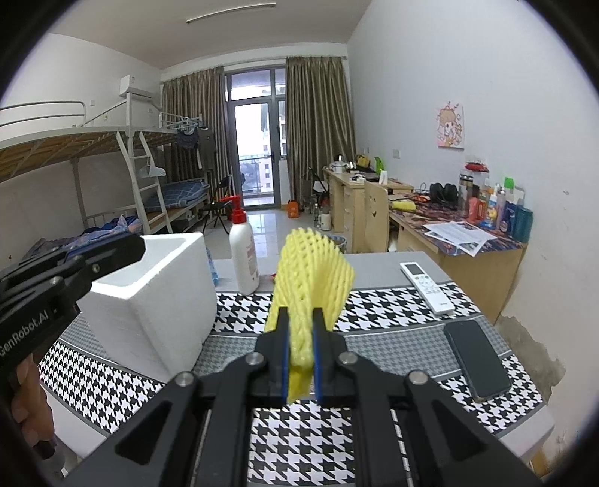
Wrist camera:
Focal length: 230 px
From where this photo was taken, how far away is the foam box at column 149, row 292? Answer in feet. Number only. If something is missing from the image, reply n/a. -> 0.7
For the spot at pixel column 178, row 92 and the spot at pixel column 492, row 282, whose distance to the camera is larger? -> spot at pixel column 178, row 92
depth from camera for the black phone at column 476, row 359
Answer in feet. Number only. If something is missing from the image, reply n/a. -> 0.8
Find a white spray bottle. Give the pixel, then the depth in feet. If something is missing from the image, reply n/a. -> column 243, row 259, 1.4 ft
